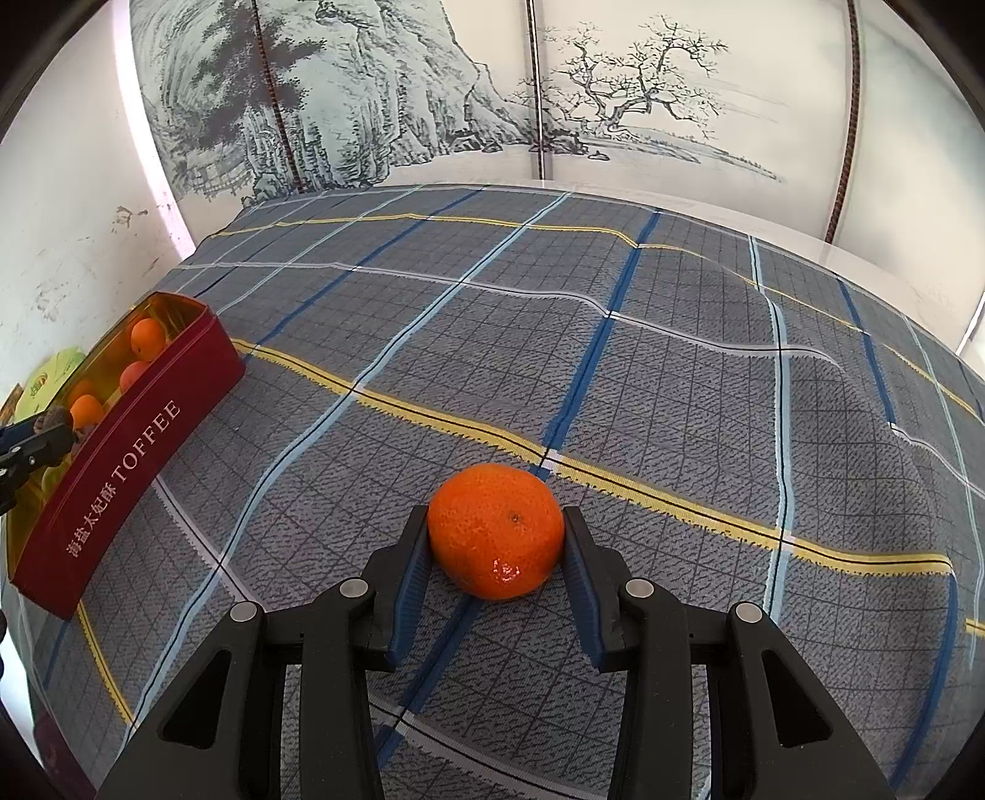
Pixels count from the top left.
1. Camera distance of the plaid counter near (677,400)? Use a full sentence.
The z-distance from the camera to the plaid counter is 16.1 centimeters.
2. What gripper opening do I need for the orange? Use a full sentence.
The estimated width of the orange is 3.8 centimeters.
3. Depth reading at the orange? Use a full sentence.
The camera sees the orange at a depth of 9.8 centimeters.
